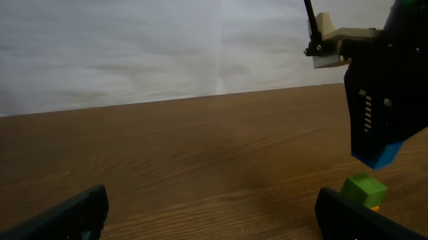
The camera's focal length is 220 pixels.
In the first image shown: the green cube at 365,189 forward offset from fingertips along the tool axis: 9.3 cm
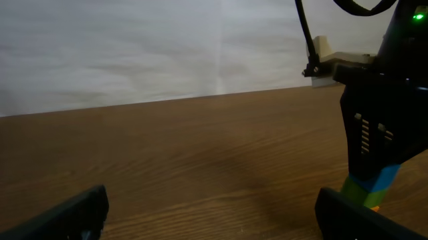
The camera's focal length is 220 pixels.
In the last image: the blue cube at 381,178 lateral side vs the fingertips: Right
